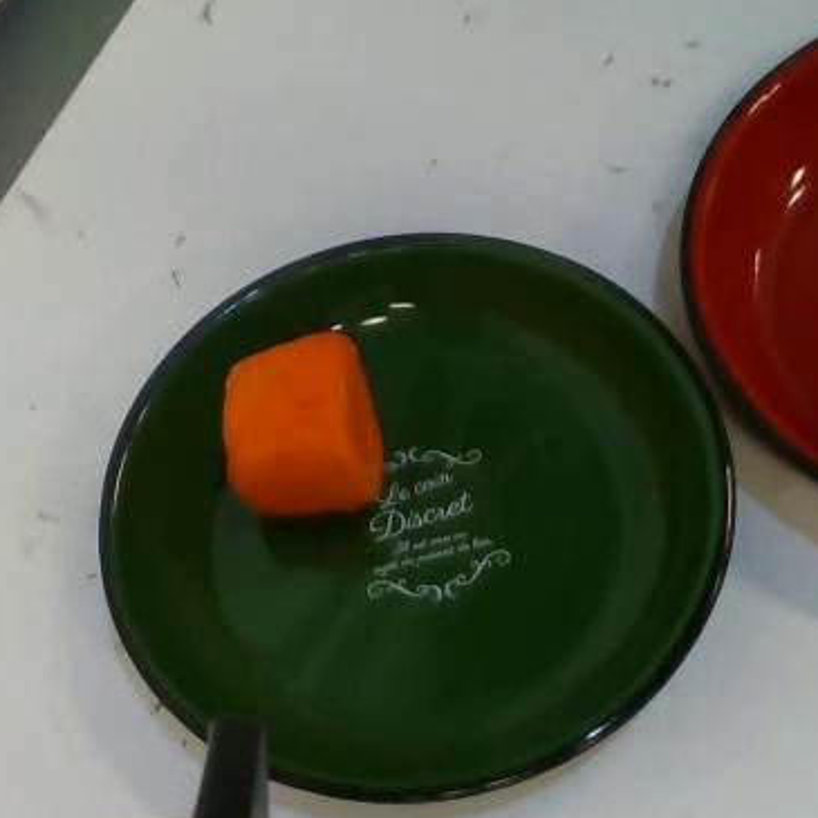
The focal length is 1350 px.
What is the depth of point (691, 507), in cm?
46.9
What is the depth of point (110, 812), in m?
0.477
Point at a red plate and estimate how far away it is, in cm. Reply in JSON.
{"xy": [816, 182], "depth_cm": 53.9}
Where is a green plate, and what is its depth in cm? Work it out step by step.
Position in the image: (438, 642)
Edges: (101, 518), (731, 518)
Span in the image = 731 - 101 = 630 px
Physical span ≈ 22.3 cm
Depth = focal length * physical span / span in the image = 1350 * 22.3 / 630 = 47.8 cm
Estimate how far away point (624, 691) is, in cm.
43.7
